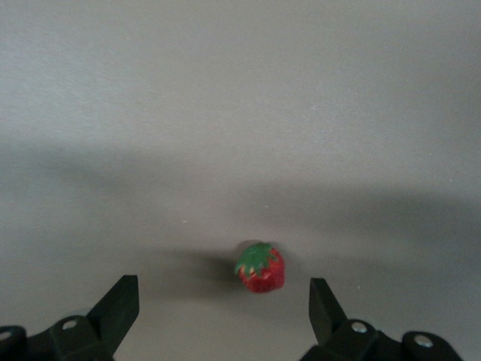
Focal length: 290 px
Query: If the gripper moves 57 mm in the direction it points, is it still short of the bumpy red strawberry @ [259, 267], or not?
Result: No.
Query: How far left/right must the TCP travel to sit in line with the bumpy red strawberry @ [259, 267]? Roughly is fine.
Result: 2 cm right.
